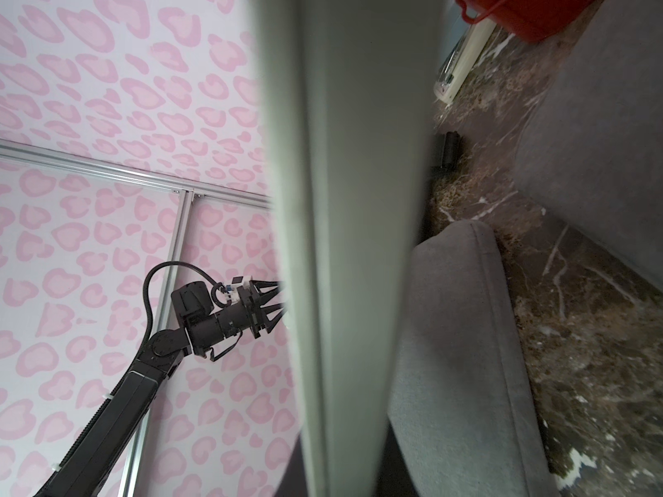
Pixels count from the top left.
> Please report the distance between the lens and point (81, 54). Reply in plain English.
The depth is 52.4 centimetres.
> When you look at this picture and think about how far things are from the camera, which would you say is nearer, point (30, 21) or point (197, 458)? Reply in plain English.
Going with point (30, 21).
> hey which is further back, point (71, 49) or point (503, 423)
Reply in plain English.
That would be point (71, 49).
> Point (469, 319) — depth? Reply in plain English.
24.6 centimetres, roughly.
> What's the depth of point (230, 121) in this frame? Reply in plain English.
Maybe 64.4 centimetres.
